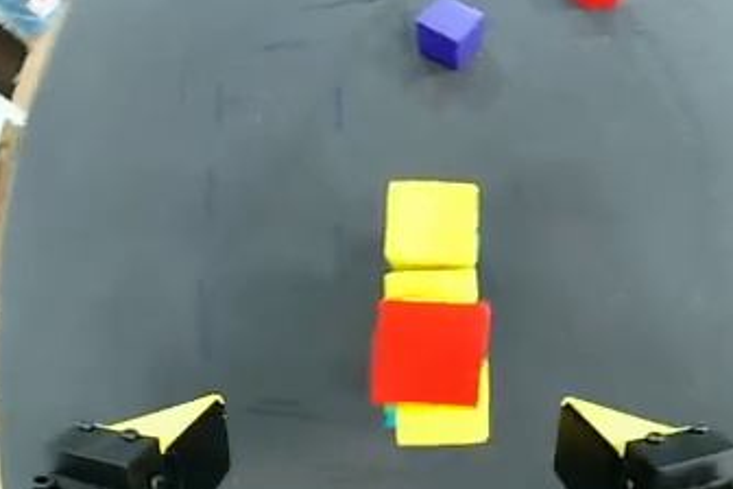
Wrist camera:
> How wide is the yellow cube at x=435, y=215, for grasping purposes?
Side to side, the width of the yellow cube at x=435, y=215 is about 32 mm.
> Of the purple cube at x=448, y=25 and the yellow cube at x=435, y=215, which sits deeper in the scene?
In this photo, of the purple cube at x=448, y=25 and the yellow cube at x=435, y=215, the more distant one is the purple cube.
